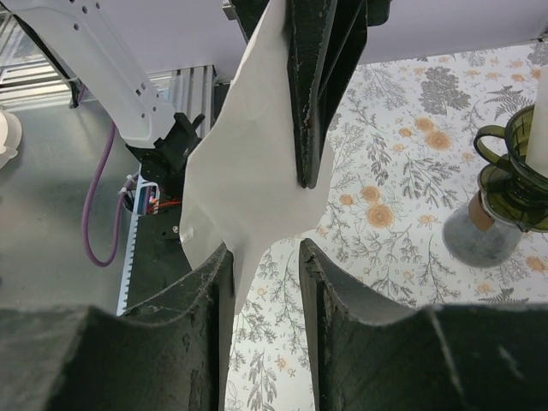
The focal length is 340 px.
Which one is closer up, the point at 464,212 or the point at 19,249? The point at 464,212, by the look of it.
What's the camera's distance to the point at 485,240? 40.8 centimetres from the camera.
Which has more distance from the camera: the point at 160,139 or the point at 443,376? The point at 160,139 lies farther out.
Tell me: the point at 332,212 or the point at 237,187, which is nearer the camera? The point at 237,187 is closer.
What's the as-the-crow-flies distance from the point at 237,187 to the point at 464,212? That's roughly 41.0 centimetres.
